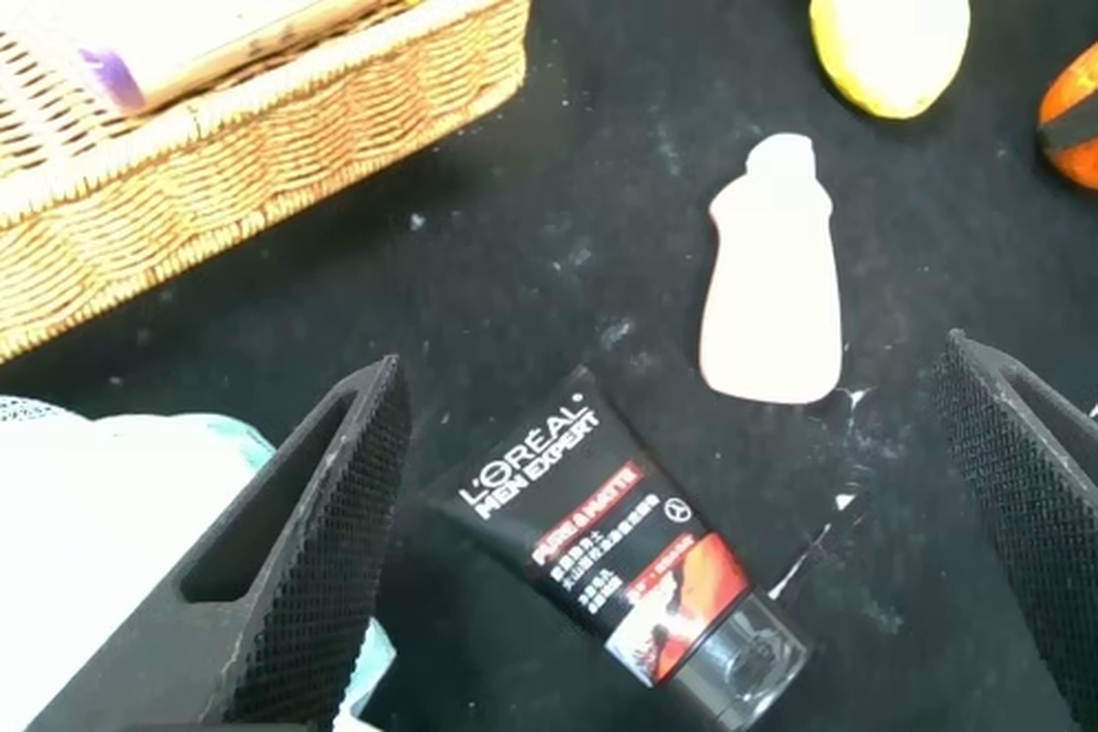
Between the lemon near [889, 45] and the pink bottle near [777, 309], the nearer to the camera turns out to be the pink bottle.
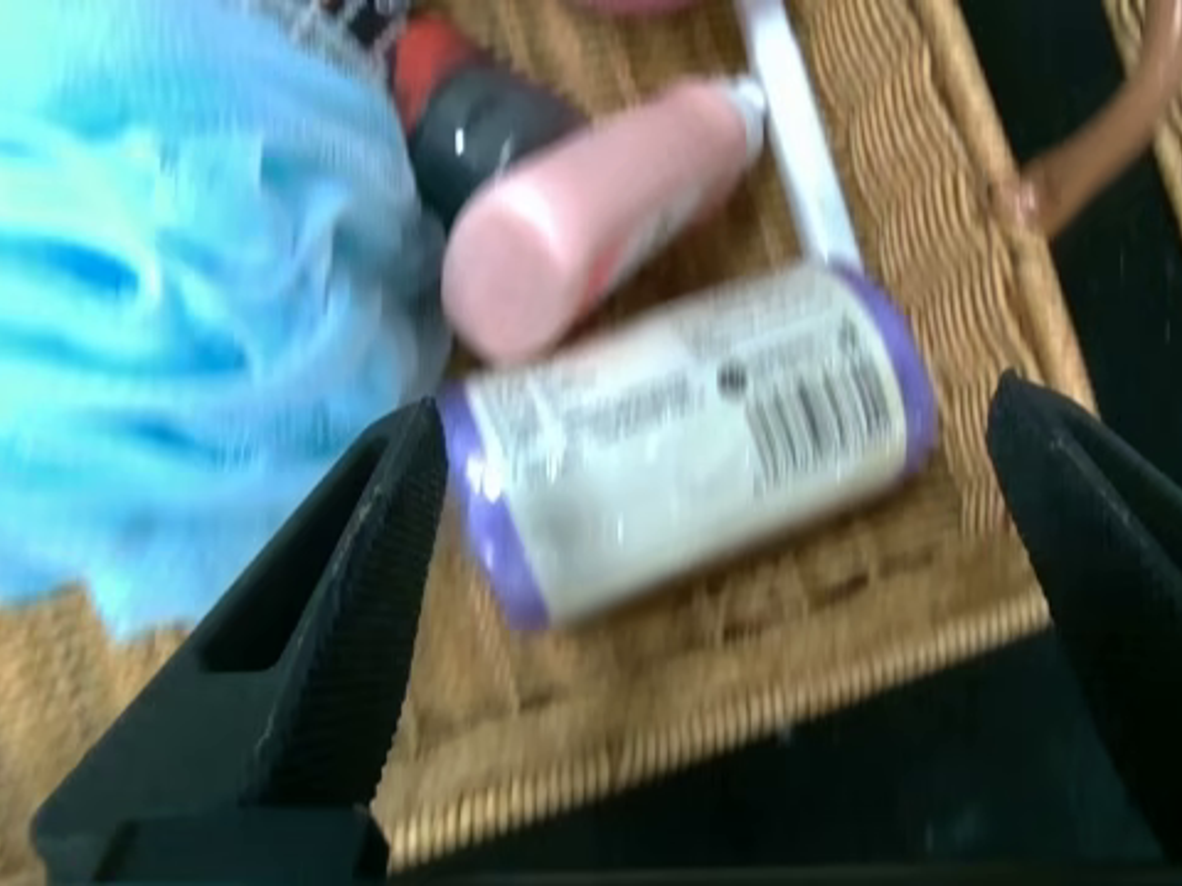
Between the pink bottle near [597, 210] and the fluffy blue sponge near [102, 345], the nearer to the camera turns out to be the fluffy blue sponge.
